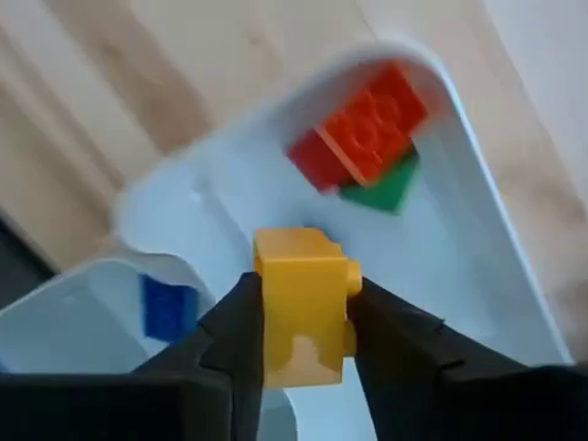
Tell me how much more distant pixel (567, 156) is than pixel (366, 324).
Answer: about 10.8 cm
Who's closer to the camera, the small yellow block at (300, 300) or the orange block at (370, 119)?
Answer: the small yellow block
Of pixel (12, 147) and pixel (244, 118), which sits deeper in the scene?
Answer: pixel (12, 147)
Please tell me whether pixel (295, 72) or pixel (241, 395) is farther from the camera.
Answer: pixel (295, 72)
